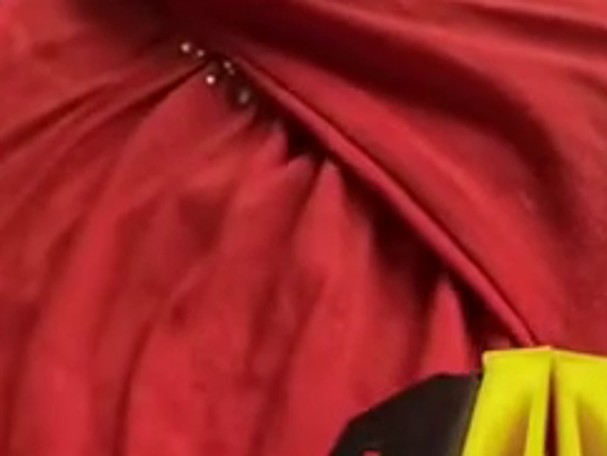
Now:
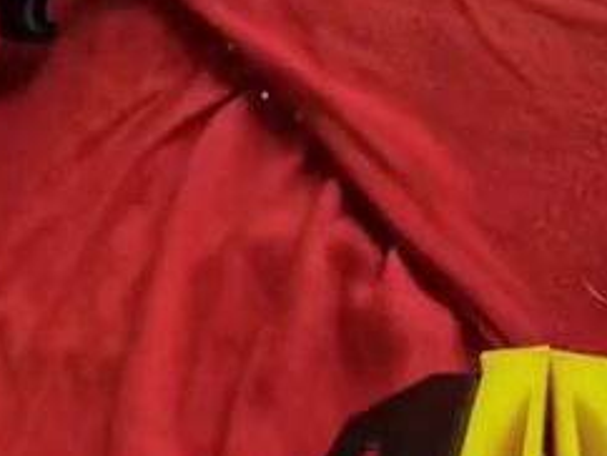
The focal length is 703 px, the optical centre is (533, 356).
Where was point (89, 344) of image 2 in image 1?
[7, 291]
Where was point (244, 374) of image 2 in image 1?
[167, 306]
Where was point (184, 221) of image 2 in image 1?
[124, 179]
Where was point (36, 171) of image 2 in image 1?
out of view
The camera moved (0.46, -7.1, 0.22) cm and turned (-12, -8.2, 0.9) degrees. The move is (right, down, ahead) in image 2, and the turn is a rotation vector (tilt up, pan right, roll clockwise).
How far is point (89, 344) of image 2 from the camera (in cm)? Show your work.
Same point in image 1: (7, 291)
Lens distortion: too large to triangulate
Depth ≈ 25.7 cm
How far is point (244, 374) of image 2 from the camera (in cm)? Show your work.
Same point in image 1: (167, 306)
Lens distortion: too large to triangulate
Depth ≈ 23.3 cm
